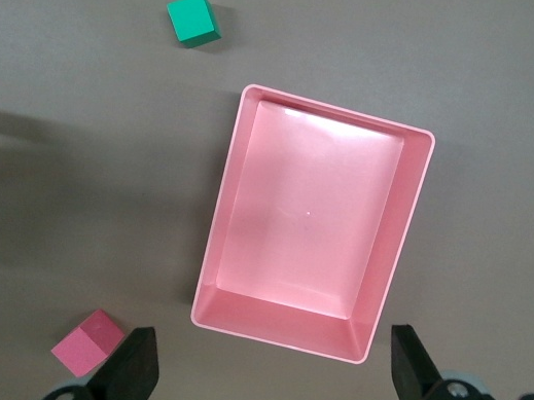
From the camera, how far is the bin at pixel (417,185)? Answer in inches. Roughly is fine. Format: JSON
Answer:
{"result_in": 19}
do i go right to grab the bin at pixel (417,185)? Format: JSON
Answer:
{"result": true}
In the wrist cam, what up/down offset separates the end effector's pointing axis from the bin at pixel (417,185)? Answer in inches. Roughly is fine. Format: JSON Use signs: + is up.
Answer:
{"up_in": 1}
